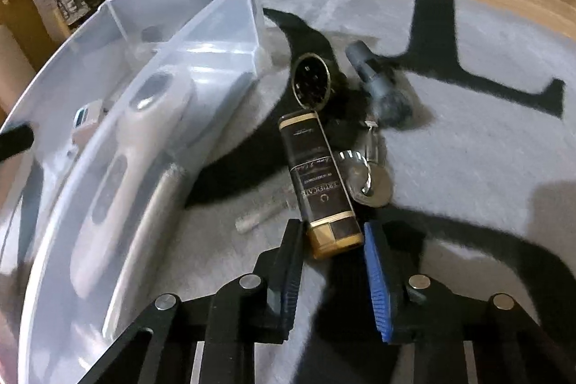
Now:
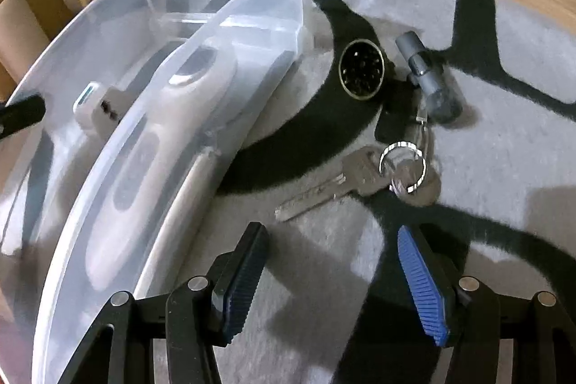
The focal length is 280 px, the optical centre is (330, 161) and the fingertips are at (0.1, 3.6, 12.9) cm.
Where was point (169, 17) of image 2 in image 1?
[143, 47]
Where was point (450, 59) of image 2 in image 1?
[405, 64]
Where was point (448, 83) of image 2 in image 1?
[398, 87]
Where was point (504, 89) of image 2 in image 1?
[463, 87]
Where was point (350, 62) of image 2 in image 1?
[302, 77]
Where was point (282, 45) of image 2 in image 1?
[241, 66]
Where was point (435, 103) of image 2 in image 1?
[382, 107]
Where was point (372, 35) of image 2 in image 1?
[326, 48]
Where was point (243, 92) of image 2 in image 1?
[204, 113]
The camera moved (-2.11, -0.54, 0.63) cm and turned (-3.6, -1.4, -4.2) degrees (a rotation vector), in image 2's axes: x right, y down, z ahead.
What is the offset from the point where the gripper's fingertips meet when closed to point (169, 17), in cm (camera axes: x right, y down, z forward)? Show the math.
Same point in image 1: (143, 47)
Lens distortion: too large to triangulate
Depth ≈ 19.2 cm
Right of the camera ≈ -14.2 cm
Down from the camera ≈ -12.7 cm
Offset = (right, down, depth) - fingertips = (-14.2, -12.7, 19.2) - (0.1, 3.6, 12.9) = (-14.3, -16.3, 6.3) cm
Is that point where the fingertips would close? no
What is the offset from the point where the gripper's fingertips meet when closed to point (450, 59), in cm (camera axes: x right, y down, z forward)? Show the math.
Same point in image 1: (405, 64)
Lens distortion: too large to triangulate
Depth ≈ 17.8 cm
Right of the camera ≈ 8.6 cm
Down from the camera ≈ -7.3 cm
Offset = (right, down, depth) - fingertips = (8.6, -7.3, 17.8) - (0.1, 3.6, 12.9) = (8.5, -10.9, 4.9) cm
Is that point where the fingertips would close? no
